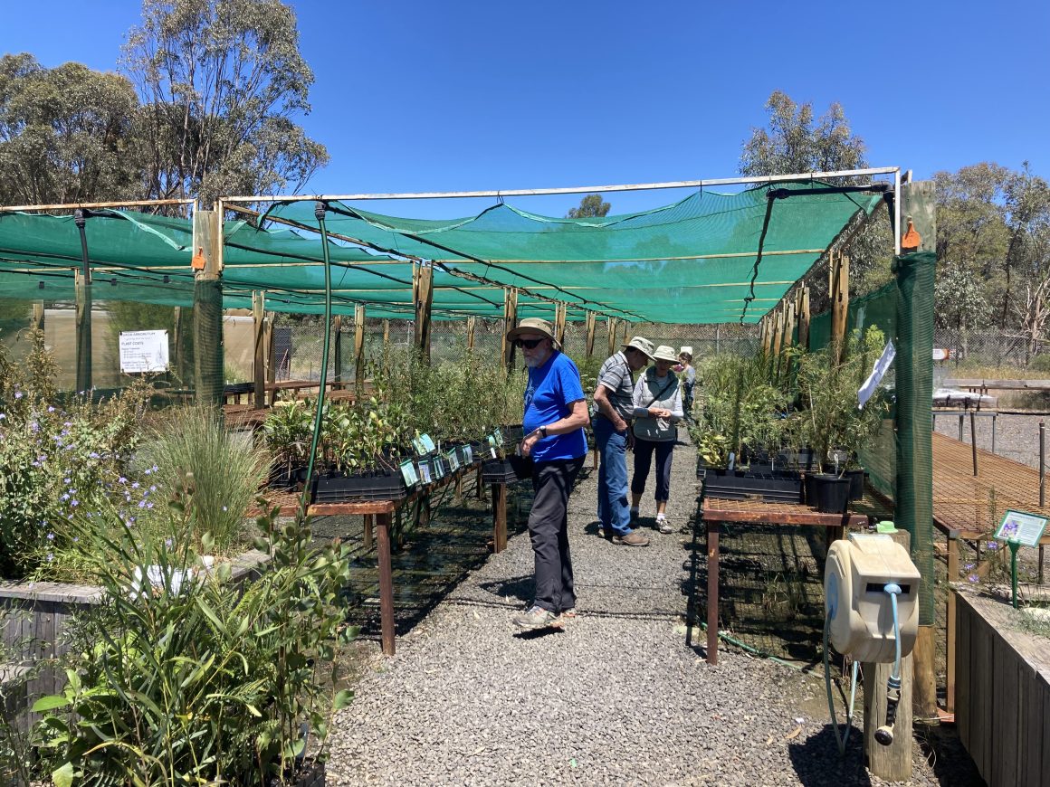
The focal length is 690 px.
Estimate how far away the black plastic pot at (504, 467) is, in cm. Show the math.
Opposite edges: (482, 475), (532, 464)
Physical size ≈ 36.4 cm
Apparent size = sqrt((532 - 482)^2 + (475 - 464)^2) = 51 px
Distance = focal length * physical size / apparent size = 690 * 36.4 / 51 = 492.5 cm
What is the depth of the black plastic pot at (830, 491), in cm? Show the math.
Opposite edges: (806, 493), (849, 493)
Physical size ≈ 20.7 cm
Apparent size = 849 - 806 = 43 px
Distance = focal length * physical size / apparent size = 690 * 20.7 / 43 = 332.2 cm
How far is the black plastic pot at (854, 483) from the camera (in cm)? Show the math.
Opposite edges: (854, 469), (854, 501)
Physical size ≈ 16.2 cm
Apparent size = 501 - 469 = 32 px
Distance = focal length * physical size / apparent size = 690 * 16.2 / 32 = 349.3 cm
